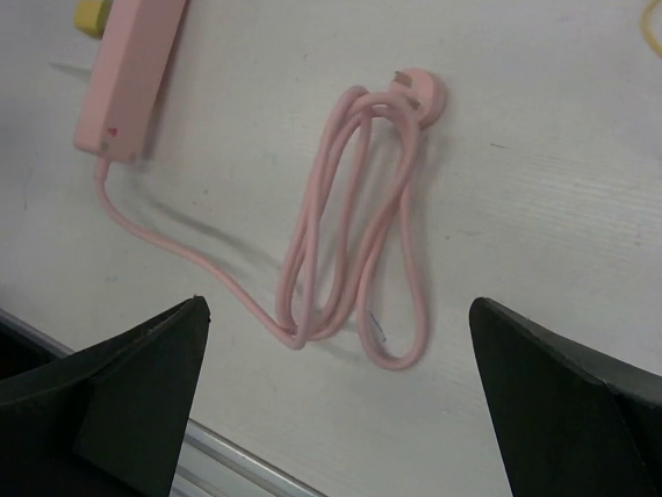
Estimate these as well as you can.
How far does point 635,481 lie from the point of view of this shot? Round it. 7cm
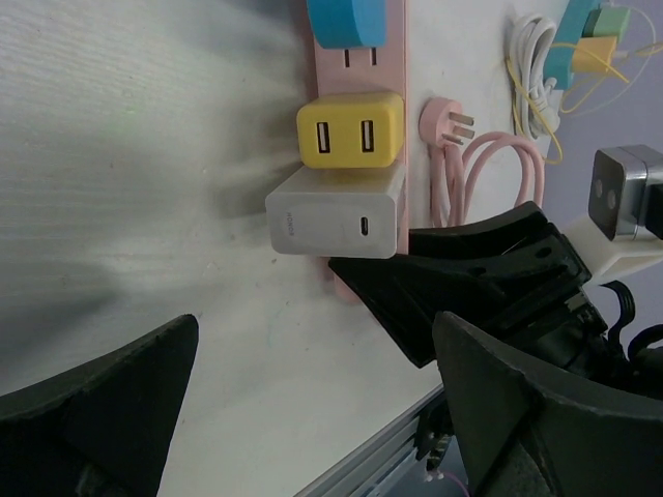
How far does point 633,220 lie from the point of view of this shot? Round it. 19cm
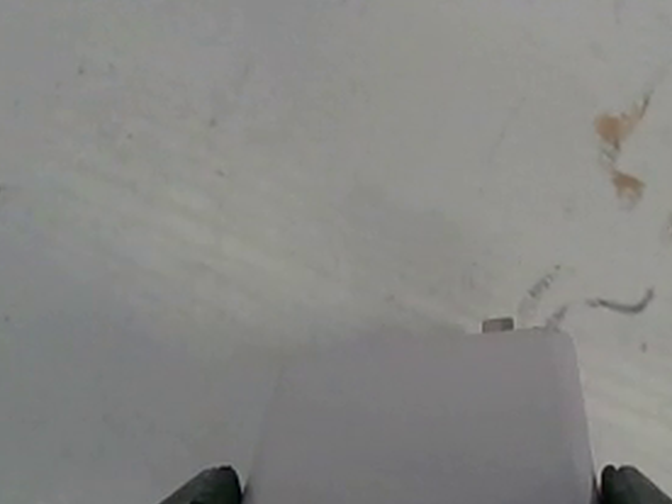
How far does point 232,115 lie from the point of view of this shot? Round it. 22cm
